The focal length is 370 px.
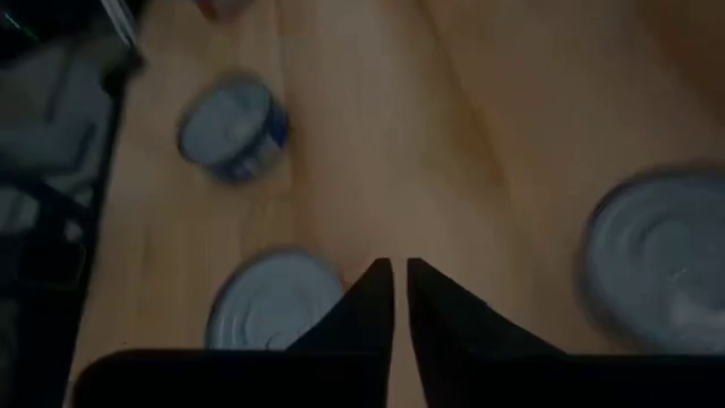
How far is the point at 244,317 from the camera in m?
0.21

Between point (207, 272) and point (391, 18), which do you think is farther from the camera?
point (391, 18)

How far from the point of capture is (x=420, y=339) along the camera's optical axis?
0.269 feet

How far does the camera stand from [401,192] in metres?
0.23

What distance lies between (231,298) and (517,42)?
0.25 m

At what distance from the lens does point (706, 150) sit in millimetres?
179

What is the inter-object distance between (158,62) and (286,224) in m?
0.31

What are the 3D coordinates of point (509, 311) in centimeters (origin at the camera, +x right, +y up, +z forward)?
(6.9, -5.0, 17.6)

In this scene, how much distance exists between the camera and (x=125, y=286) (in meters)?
0.27

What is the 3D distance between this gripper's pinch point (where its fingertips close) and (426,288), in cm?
2.8

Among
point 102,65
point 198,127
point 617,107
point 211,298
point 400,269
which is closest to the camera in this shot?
point 400,269

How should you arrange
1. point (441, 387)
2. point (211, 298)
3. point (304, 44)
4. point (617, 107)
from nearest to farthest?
point (441, 387) < point (617, 107) < point (211, 298) < point (304, 44)

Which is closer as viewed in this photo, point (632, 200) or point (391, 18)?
point (632, 200)

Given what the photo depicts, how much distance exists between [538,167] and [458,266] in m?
0.07

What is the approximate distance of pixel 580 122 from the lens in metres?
0.21

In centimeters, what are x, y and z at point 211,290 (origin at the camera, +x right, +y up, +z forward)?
(-10.1, -5.5, 24.0)

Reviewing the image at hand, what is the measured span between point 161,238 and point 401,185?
0.19m

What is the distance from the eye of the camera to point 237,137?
10.62 inches

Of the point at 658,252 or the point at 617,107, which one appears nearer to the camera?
the point at 658,252

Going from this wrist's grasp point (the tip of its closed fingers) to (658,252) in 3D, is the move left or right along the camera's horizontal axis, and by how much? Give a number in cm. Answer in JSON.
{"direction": "right", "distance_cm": 10.1}

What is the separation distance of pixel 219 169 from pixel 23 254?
0.541ft

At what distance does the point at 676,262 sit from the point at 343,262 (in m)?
0.15

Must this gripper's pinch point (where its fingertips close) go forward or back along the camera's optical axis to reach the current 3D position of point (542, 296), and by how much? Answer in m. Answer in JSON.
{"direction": "forward", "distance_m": 0.065}

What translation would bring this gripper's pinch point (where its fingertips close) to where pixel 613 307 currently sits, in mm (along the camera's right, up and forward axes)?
(83, -20, 28)

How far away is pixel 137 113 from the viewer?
1.247 ft

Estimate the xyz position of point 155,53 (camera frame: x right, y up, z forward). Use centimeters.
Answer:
(-24.6, 17.9, 42.7)

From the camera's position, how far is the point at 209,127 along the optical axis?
28.5 cm
